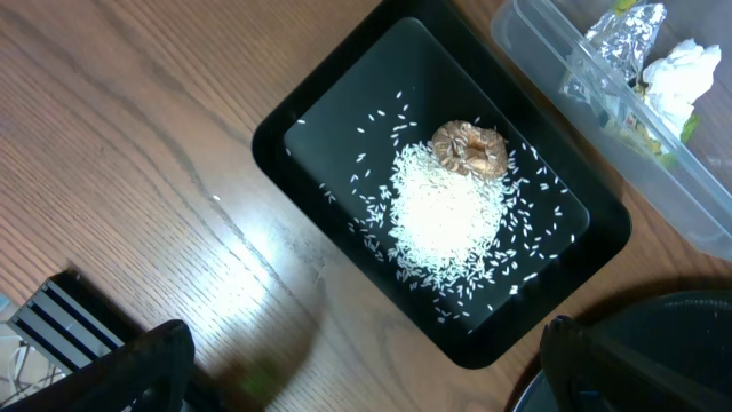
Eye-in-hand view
Estimate the distance from the camera to the black tray located at [413, 55]. Reply in plain English.
Estimated at 31.1 cm.
Estimate the distance from the camera to the foil wad located at [621, 36]. Reply in plain English.
Estimated at 28.9 cm.
Check: the black tray located at [413, 55] lies to the left of the end effector? Yes or no?
No.
You're trying to reach the foil wad located at [621, 36]. Move left or right? Reply in plain English.
Right, I think.
